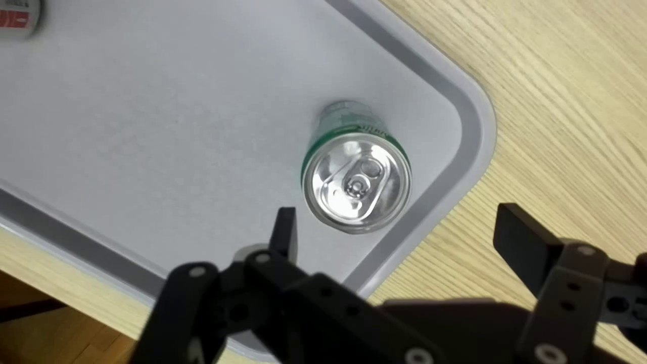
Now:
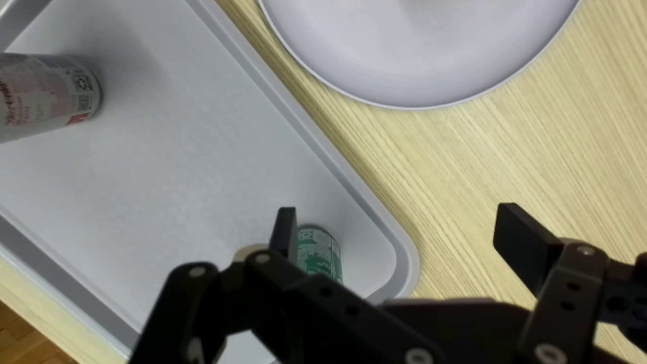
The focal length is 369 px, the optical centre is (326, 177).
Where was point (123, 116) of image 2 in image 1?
[75, 15]
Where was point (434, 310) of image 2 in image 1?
on the gripper
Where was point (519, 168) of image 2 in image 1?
out of view
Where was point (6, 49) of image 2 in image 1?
out of view
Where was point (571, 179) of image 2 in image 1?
out of view
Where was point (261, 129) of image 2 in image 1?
out of view
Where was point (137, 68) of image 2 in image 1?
out of view
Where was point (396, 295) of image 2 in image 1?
[471, 166]
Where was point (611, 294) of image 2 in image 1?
on the gripper
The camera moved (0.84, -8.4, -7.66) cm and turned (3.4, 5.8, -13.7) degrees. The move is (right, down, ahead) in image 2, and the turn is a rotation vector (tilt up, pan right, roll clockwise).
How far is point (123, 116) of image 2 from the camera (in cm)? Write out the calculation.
Same point in image 1: (75, 15)
Lens distortion: small
Without the rotation = (75, 15) rotated by (-3.4, -5.8, 13.7) degrees = (72, -31)
Disparity in y = -31 - 116 = -147 px
Pixels from centre = -31 - 177 = -208 px
Depth = (focal length × move down - pixels from centre × move ahead) / disparity = (369 × (-8.4) - (-208) × (-7.66)) / (-147) = (-3099.6 - 1593.28) / (-147) = -4692.88 / (-147) = 31.9 cm
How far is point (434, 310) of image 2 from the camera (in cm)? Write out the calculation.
Same point in image 1: it moves with the camera, so can't triangulate
Depth ≈ 9.1 cm
